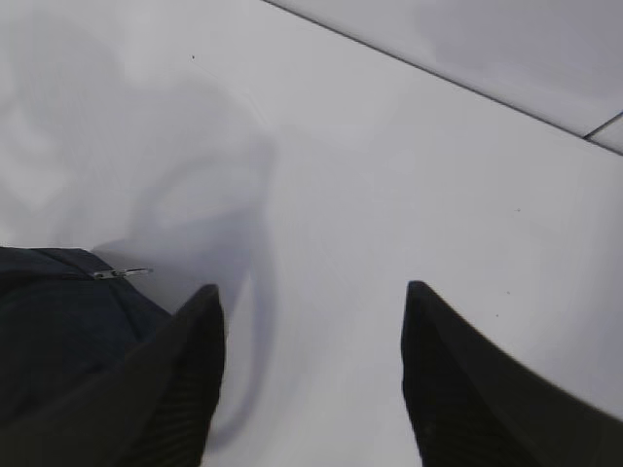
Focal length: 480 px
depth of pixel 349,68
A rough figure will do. 37 cm, roughly.
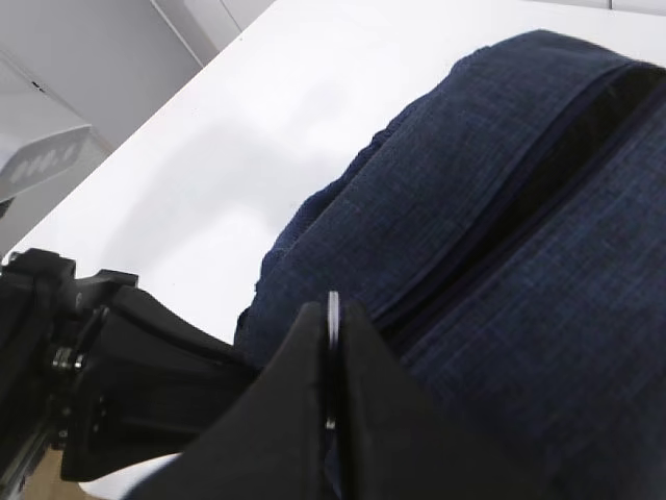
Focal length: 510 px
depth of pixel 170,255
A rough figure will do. 60 cm, roughly.
